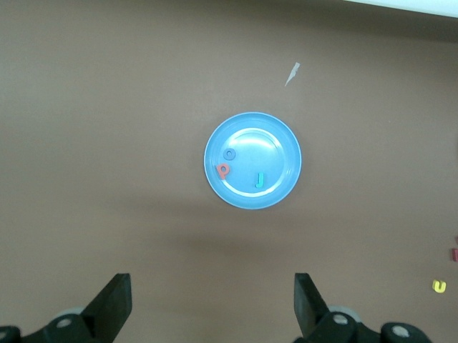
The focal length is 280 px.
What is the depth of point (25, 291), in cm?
60.9
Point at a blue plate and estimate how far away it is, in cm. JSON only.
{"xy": [252, 157], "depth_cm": 57.8}
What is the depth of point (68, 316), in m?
0.105
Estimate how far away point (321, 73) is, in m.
0.568
